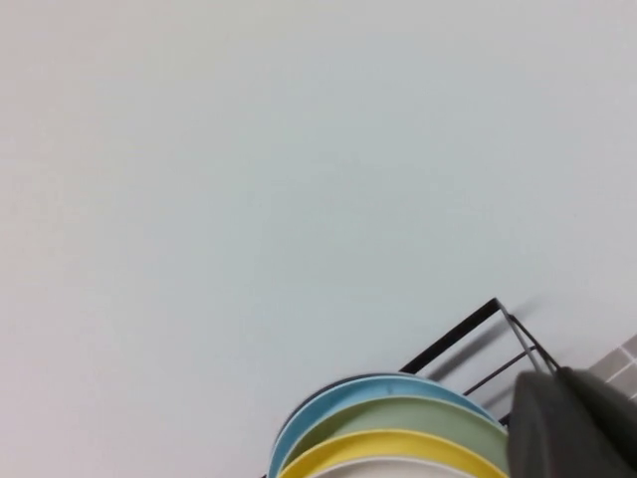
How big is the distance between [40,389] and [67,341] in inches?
2.11

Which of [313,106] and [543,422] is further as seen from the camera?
[313,106]

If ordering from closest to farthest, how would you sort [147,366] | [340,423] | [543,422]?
[543,422] → [340,423] → [147,366]

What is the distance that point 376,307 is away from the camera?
50.2 centimetres

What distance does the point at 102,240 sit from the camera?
18.43 inches

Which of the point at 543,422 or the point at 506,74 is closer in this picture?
the point at 543,422

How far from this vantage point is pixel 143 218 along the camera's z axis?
1.521 ft

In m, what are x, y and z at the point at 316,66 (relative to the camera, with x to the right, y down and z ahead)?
(0.000, -0.132, 0.430)

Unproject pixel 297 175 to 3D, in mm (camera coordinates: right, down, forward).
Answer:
(-15, -58, 459)

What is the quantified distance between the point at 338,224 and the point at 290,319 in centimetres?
9.1

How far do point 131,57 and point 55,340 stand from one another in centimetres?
23.6

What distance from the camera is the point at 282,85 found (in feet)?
1.42

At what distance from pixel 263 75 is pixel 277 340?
214 mm

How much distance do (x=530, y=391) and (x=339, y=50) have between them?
36.2cm

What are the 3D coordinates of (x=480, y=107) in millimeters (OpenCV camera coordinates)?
(121, -108, 449)

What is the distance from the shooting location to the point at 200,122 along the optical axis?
439mm

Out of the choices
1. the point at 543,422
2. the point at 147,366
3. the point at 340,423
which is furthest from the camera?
the point at 147,366

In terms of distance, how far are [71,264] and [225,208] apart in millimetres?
129

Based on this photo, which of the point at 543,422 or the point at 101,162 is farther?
the point at 101,162

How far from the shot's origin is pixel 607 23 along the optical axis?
1.421 feet

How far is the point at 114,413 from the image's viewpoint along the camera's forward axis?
523mm

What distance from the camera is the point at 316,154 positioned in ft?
1.49

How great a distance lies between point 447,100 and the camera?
44.6 cm
